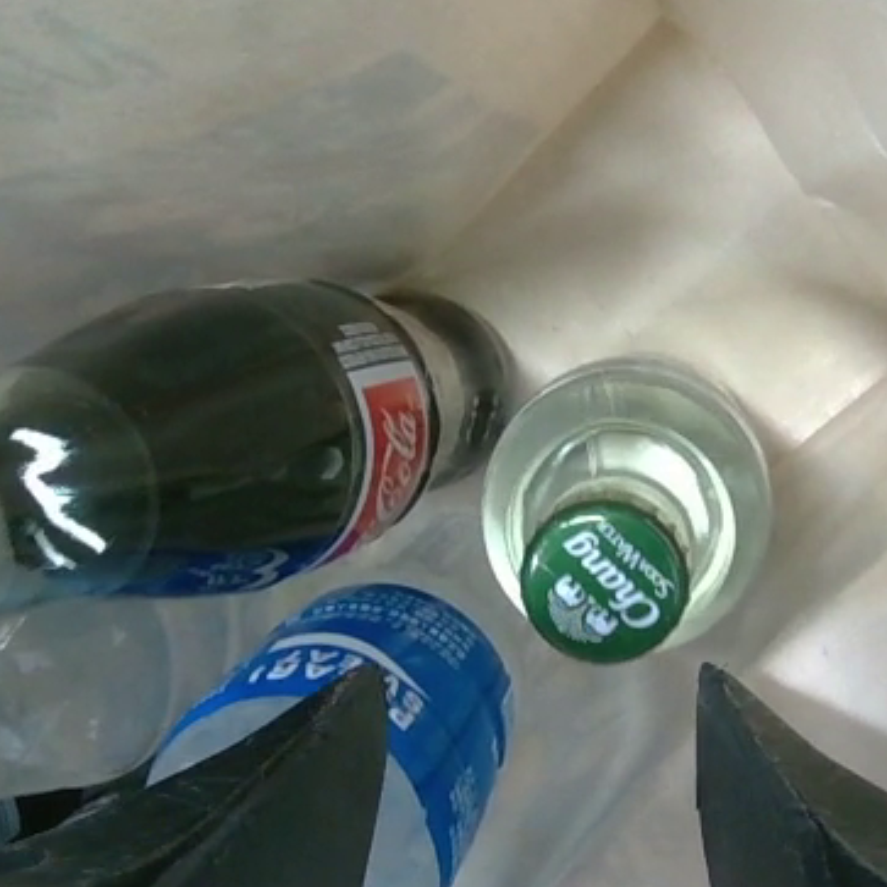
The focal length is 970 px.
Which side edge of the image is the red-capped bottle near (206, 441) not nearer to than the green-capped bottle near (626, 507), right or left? right
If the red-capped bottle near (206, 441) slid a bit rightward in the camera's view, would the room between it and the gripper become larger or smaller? smaller
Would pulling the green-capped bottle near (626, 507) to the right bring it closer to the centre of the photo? no
